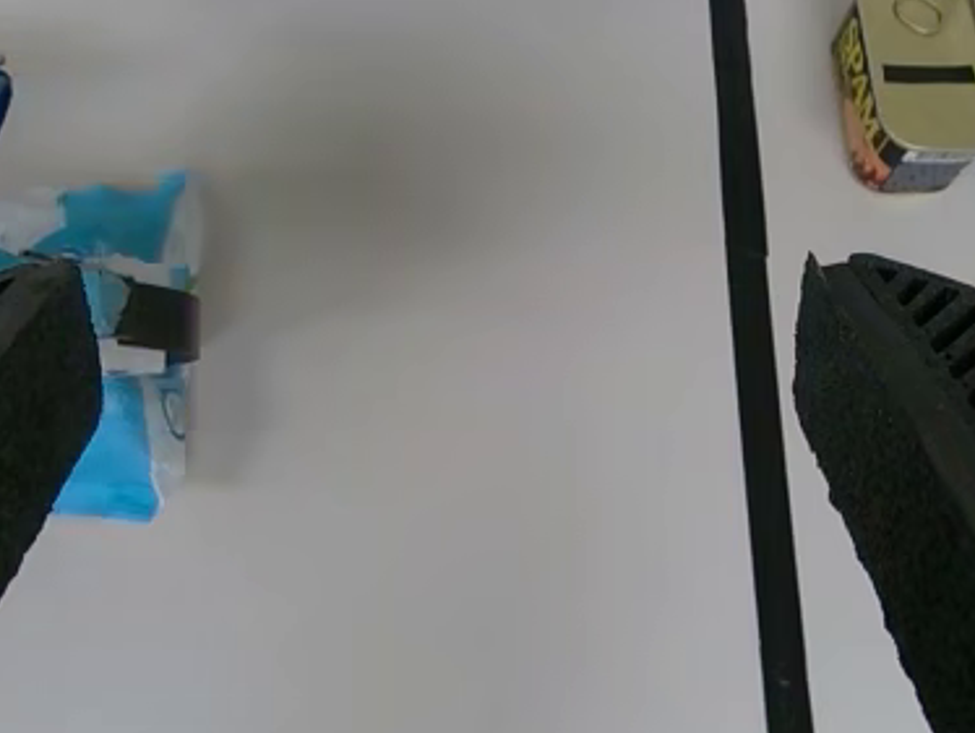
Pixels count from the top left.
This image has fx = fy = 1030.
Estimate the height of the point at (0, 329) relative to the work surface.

345 mm

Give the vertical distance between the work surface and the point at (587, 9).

0 mm

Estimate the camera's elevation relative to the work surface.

437 mm

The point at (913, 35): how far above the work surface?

46 mm

